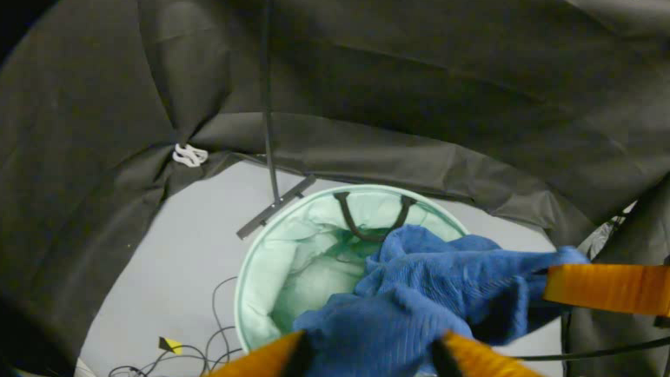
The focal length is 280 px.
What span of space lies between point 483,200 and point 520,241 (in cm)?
22.8

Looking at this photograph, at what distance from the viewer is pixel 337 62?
0.606 meters

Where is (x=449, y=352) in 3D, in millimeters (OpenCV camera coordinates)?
(55, 93, 108)

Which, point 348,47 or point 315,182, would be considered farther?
point 315,182

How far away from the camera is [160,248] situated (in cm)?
73.9

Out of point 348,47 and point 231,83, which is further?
point 231,83

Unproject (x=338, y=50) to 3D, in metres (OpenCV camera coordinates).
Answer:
(-0.004, -0.362, 0.573)

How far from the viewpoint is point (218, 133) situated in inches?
33.92

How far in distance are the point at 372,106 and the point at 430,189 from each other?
14.95 inches

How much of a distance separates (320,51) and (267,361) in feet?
2.179

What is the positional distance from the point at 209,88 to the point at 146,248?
0.581 metres

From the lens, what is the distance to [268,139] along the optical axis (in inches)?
23.41

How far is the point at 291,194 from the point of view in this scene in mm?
909

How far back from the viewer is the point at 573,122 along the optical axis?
1.639 feet

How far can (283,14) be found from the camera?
0.500 metres

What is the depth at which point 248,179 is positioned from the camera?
94.5cm

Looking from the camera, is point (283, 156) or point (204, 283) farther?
point (283, 156)
